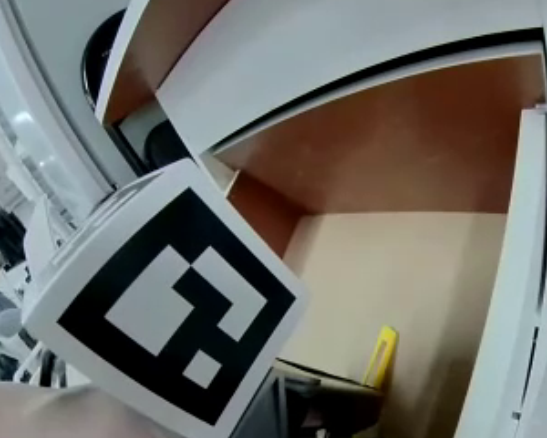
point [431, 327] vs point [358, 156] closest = Point [431, 327].
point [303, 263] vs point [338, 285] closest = Point [338, 285].
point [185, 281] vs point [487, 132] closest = Point [185, 281].
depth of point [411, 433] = 133 millimetres.
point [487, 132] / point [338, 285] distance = 183 millimetres.
